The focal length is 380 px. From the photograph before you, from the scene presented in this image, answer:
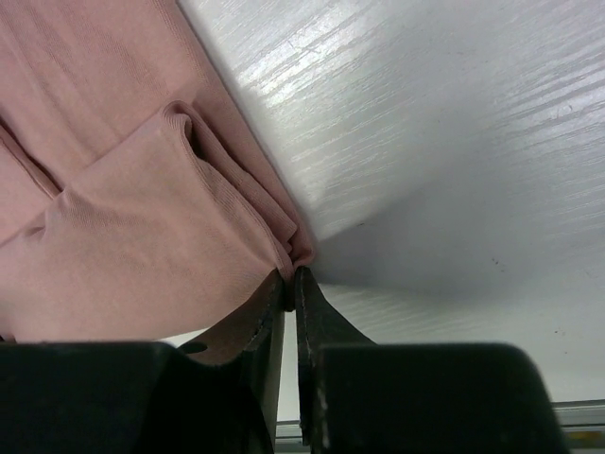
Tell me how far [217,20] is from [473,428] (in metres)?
0.12

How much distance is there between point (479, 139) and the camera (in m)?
0.10

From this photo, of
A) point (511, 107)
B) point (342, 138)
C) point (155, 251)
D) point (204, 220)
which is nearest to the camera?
point (511, 107)

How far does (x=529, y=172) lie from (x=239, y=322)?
90mm

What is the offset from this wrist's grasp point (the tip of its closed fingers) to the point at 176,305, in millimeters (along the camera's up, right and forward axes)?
(-17, -56, 28)

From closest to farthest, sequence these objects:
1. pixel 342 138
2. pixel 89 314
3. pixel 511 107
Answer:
pixel 511 107 → pixel 342 138 → pixel 89 314

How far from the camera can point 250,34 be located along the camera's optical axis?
0.372 ft

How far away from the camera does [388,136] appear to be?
114mm

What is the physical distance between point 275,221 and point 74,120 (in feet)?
0.30

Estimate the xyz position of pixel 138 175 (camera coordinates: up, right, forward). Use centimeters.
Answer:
(2.1, -6.4, 14.3)

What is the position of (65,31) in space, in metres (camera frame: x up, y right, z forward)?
(0.071, -0.085, 0.132)

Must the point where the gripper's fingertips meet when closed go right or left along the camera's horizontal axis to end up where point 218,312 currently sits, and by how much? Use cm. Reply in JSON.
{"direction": "left", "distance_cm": 3.4}

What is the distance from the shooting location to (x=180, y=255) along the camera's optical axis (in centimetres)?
16.0

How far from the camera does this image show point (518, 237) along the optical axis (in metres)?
0.12

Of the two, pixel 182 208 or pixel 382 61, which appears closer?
pixel 382 61

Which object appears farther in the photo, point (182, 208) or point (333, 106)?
point (182, 208)

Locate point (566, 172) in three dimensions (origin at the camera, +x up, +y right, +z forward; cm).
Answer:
(1.6, 7.2, 10.2)

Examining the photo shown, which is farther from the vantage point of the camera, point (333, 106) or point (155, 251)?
point (155, 251)

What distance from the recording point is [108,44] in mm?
127

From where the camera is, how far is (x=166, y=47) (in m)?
0.12

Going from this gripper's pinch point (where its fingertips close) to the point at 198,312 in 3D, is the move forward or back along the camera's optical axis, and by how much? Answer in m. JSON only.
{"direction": "forward", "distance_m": 0.026}

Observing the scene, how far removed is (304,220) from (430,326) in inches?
2.48

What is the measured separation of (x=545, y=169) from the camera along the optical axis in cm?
10.3

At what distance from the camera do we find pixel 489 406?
0.03 metres

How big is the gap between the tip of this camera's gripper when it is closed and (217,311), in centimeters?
4.4

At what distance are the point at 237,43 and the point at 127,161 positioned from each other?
62mm
